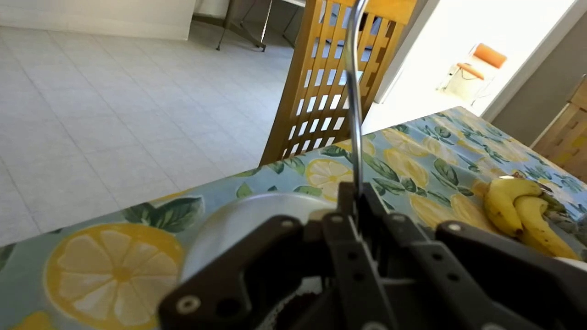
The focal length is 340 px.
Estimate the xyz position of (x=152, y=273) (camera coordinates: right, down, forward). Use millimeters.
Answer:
(-88, 67, 208)

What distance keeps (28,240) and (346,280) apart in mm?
198

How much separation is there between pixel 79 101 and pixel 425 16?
2573 millimetres

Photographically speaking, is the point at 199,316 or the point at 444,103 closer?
the point at 199,316

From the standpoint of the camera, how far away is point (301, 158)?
1.250 feet

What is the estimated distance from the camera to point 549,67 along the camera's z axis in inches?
89.83

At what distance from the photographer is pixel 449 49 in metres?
3.814

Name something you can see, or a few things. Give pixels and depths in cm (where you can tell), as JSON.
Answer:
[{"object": "wooden chair", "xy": [339, 91], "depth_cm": 86.4}, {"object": "white bowl", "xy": [247, 220]}]

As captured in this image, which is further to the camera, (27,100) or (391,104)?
(391,104)

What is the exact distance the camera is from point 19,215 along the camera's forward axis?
0.985m

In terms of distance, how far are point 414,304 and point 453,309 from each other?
13 millimetres

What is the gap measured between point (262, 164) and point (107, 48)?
5.518 ft

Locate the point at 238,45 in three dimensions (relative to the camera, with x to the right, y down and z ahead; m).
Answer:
(-0.484, -1.033, 2.879)

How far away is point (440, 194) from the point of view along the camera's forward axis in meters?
0.454

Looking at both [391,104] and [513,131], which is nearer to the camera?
[513,131]

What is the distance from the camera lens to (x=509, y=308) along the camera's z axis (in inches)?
3.92

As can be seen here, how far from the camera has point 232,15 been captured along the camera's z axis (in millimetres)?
3075

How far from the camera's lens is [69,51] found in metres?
1.764
